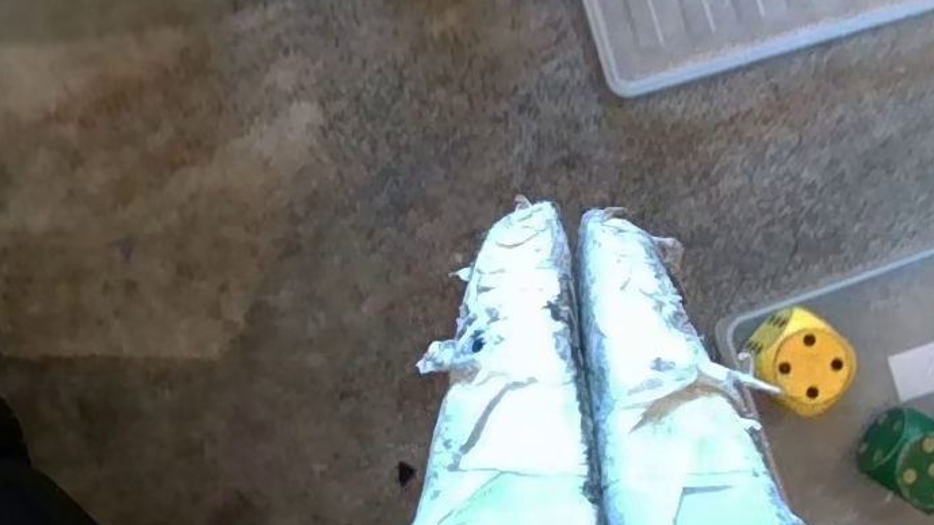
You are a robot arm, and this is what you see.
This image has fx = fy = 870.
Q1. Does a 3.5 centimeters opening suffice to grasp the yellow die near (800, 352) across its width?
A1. No.

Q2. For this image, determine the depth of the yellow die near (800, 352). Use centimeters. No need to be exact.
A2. 50

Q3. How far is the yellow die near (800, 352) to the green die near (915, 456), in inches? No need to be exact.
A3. 4

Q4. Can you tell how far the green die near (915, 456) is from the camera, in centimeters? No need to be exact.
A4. 51

